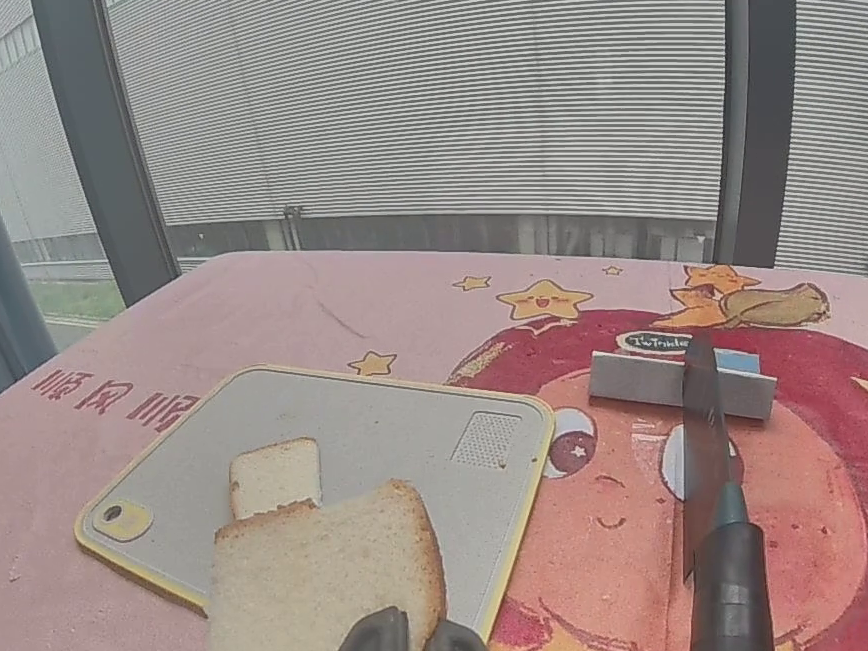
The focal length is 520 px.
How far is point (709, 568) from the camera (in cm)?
14.9
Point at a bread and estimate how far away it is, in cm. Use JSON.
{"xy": [271, 477], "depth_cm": 28.2}
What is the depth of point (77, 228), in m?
1.528
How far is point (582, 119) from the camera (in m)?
0.840
